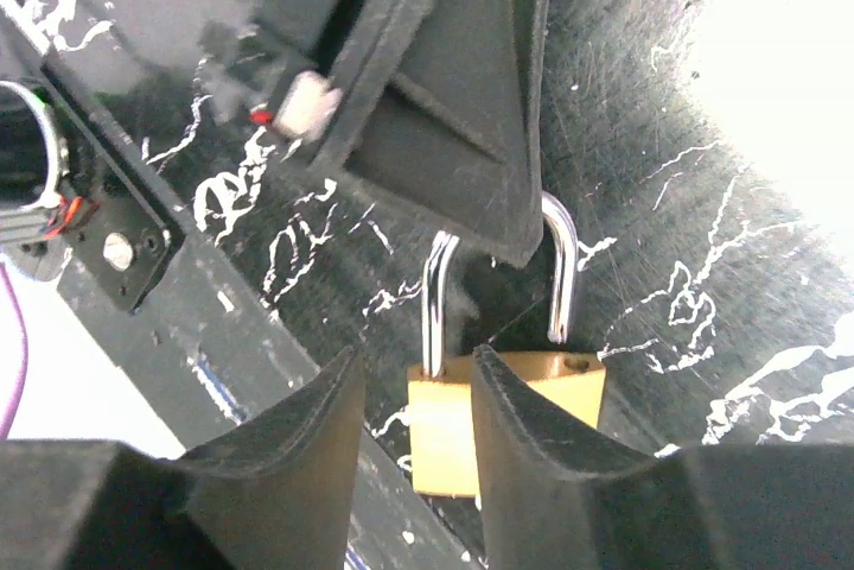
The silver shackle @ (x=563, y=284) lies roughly 7 cm from the fingertips.
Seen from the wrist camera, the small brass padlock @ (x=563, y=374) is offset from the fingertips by 6 cm to the right.
